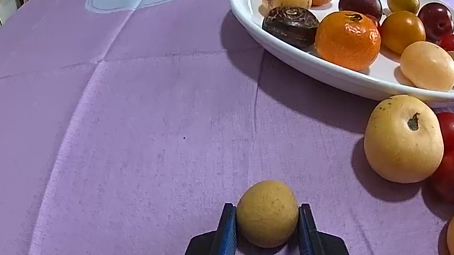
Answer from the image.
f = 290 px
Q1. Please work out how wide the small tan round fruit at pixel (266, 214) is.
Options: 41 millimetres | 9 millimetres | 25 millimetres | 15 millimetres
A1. 25 millimetres

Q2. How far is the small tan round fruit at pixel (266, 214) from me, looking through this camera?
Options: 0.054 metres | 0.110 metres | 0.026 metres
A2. 0.110 metres

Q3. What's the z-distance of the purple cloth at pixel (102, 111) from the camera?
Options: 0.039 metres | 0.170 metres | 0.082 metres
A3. 0.170 metres

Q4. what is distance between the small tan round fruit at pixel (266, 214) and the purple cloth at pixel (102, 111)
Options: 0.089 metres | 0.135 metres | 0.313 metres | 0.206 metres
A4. 0.135 metres

